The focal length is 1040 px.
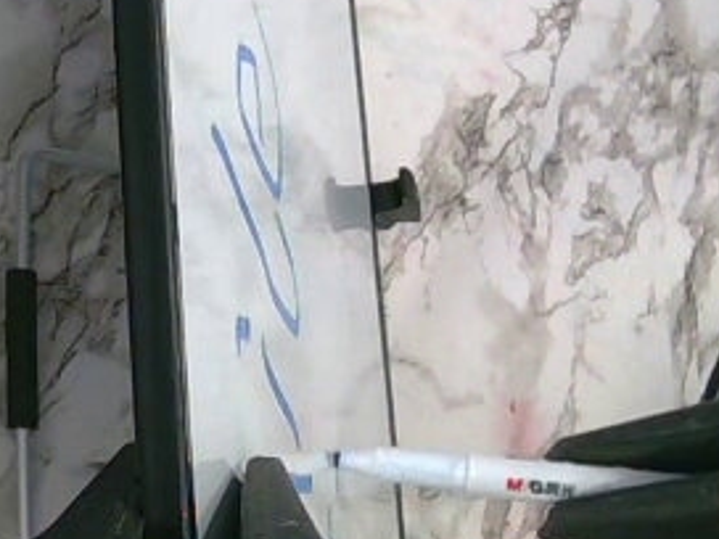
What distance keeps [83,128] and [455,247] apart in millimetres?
189

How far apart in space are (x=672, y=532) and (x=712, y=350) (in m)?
0.402

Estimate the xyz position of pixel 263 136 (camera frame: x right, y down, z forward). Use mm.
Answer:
(-18, -24, 188)

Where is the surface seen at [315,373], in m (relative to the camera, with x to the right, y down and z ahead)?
(-0.010, 0.023, 0.224)

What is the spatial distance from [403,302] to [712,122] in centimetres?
30.4

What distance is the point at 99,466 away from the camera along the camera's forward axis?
0.340 meters

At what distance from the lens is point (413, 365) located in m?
0.449

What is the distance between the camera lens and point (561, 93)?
0.567m

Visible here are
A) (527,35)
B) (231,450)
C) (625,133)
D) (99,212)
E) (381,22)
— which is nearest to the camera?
(231,450)

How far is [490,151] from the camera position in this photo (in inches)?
20.37

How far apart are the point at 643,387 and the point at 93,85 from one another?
1.083ft

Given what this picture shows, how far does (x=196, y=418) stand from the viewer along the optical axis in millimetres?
121

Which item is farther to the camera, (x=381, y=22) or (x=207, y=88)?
(x=381, y=22)

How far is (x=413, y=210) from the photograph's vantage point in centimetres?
43.2

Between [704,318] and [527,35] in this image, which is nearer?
[527,35]

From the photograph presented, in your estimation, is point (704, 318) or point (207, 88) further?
point (704, 318)

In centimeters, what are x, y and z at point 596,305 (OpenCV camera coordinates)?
(11.9, 1.9, 54.4)

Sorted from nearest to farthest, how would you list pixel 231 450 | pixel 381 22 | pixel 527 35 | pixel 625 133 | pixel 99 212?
pixel 231 450, pixel 99 212, pixel 381 22, pixel 527 35, pixel 625 133

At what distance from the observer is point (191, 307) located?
124 millimetres

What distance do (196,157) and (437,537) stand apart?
331 mm

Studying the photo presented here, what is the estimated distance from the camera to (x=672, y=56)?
0.651 metres

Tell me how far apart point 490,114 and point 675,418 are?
31.0 cm

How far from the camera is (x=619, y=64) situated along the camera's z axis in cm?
61.0
